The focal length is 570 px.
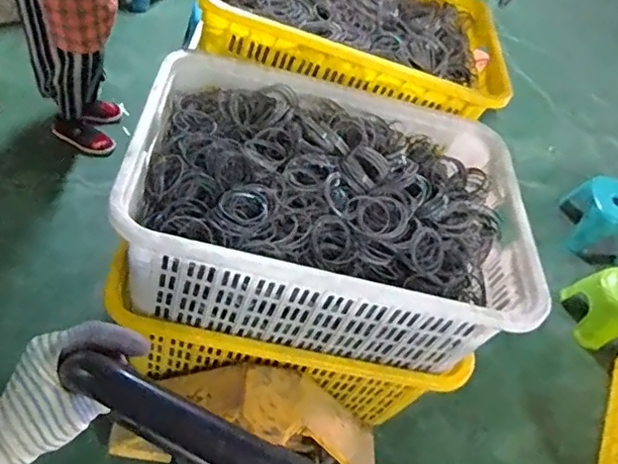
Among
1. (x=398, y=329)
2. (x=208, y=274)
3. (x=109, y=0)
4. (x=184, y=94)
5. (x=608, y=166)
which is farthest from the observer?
(x=608, y=166)

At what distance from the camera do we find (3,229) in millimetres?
1765

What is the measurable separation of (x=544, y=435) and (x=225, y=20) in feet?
4.71

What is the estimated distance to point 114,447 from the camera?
51.96 inches

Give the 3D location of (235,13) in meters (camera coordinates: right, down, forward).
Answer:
(-0.167, -0.492, 1.269)

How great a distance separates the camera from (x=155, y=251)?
37.86 inches

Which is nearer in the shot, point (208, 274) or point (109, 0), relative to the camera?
point (208, 274)

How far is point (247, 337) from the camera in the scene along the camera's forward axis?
115.8 centimetres

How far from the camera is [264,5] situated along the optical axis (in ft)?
4.59

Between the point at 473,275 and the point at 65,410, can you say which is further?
the point at 473,275

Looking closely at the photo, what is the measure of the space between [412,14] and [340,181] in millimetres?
644

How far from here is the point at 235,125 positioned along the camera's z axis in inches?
46.89

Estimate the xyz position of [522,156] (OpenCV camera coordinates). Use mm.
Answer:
(856, -306, 2395)

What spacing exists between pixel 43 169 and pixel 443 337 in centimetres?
152.2

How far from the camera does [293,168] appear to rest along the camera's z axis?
1.14 meters

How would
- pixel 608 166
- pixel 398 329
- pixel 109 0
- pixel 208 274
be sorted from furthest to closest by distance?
pixel 608 166, pixel 109 0, pixel 398 329, pixel 208 274

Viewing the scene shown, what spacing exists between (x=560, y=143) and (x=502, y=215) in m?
1.59

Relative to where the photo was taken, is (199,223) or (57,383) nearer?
(57,383)

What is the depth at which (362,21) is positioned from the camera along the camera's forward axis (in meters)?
1.40

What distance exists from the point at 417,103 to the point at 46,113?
146.5cm

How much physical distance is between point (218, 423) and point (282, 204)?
0.68m

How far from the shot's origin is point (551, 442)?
169.2 cm

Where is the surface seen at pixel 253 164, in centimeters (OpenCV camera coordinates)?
(-11.2, -13.6, 113.3)
